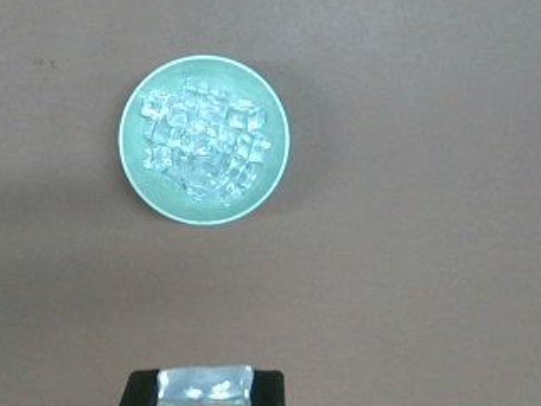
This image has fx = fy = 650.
**Question:** In this photo, does point (489, 125) lie less than 0.29 m from the point the shot was taken from? Yes or no?
**Answer:** No

**Question:** Find the depth of the bowl. (in m)
If it isn't there, say missing.
**Answer:** 0.529 m, roughly.

**Question:** From this vantage point, how far off is point (321, 39), in m?
**Answer:** 0.553 m.

